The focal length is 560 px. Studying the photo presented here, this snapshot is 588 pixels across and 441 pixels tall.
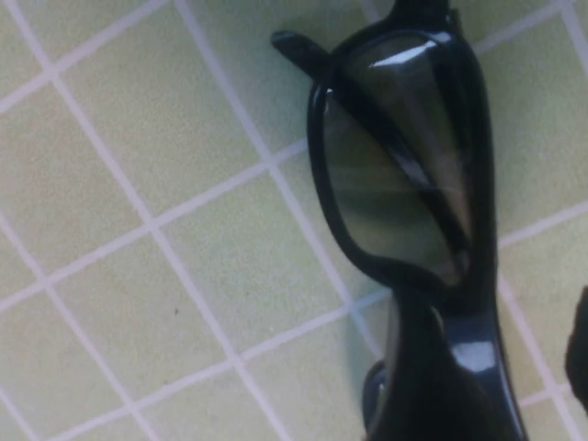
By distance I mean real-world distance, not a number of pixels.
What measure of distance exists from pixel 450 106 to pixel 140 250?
0.095m

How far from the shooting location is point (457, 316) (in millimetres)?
153

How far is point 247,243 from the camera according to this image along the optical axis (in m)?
0.159

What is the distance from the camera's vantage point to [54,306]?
0.173 m

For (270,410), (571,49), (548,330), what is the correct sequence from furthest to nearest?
1. (270,410)
2. (548,330)
3. (571,49)

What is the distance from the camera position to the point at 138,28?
0.143 meters

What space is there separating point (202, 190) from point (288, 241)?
0.028m

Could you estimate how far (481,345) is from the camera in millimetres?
153

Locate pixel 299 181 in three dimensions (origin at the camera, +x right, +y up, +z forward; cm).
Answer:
(0.2, 1.4, 15.1)

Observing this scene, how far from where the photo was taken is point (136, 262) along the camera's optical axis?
0.165 metres

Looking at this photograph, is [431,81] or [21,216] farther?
[21,216]

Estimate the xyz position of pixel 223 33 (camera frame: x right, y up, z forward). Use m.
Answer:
(-0.017, 0.050, 0.141)

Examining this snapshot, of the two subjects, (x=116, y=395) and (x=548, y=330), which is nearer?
(x=548, y=330)

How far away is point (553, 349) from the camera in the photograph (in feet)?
0.515

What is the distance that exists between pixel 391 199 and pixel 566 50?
5.4 cm

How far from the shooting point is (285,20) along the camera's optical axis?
13.9 cm
